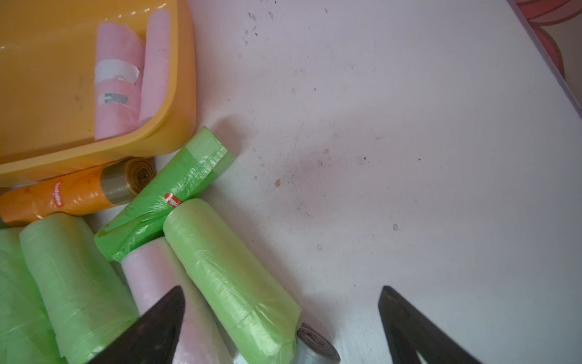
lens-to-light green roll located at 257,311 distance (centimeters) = 16.2
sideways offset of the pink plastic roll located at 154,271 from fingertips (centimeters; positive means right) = -11.3
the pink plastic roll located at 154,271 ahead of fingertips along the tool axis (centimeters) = 6.6
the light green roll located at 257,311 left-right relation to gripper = left
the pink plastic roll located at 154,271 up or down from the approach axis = down
